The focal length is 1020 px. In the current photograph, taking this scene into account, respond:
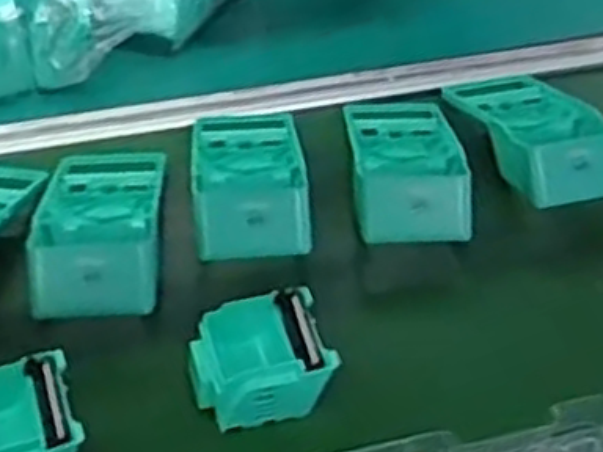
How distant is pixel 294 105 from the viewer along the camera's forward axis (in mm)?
893

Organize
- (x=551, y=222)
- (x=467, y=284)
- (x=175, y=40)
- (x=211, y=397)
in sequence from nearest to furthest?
(x=211, y=397) < (x=467, y=284) < (x=551, y=222) < (x=175, y=40)

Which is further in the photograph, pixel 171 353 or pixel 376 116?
pixel 376 116

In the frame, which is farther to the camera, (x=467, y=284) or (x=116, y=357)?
(x=467, y=284)

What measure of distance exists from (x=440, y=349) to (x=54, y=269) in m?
0.291

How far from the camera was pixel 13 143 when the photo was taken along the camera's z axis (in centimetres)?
84.2

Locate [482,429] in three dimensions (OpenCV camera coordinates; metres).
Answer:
(0.139, 0.156, 0.770)

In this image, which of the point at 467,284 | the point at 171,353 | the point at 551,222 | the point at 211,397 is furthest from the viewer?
the point at 551,222

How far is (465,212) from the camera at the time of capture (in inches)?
28.69

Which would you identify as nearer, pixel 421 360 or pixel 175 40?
pixel 421 360

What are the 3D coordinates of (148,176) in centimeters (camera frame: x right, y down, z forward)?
(-11.7, -3.8, 78.5)

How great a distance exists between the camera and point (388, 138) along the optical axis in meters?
0.833

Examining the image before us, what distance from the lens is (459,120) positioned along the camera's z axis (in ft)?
2.809

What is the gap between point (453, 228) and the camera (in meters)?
0.721

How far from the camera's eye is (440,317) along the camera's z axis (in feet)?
2.485

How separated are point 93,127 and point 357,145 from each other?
0.227m

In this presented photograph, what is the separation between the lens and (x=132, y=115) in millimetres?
894

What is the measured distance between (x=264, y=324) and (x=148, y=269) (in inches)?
3.58

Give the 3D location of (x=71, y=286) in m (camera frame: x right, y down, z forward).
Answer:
(-0.149, 0.039, 0.661)

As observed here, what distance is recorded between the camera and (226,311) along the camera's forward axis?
647 mm

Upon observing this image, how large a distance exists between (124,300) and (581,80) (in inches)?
21.85

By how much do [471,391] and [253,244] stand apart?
0.208m

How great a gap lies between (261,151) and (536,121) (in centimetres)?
23.7
